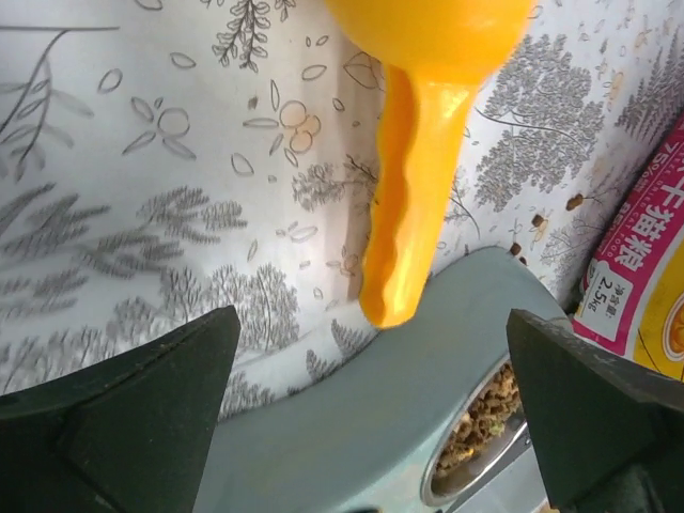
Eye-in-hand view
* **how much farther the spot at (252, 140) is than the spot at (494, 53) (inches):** 1.3
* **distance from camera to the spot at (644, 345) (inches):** 12.7
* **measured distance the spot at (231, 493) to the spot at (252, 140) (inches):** 5.4
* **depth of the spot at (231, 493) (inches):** 7.2
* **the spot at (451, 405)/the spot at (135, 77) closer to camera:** spot at (135, 77)
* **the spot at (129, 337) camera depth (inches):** 5.9
